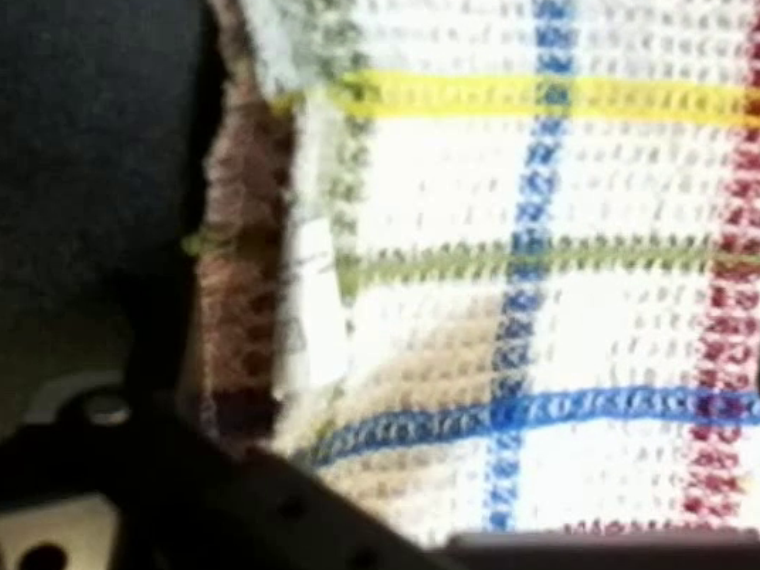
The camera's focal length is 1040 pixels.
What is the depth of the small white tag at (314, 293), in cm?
16.4
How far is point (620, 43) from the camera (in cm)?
18.0
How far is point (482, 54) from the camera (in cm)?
17.1
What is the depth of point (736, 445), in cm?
19.9
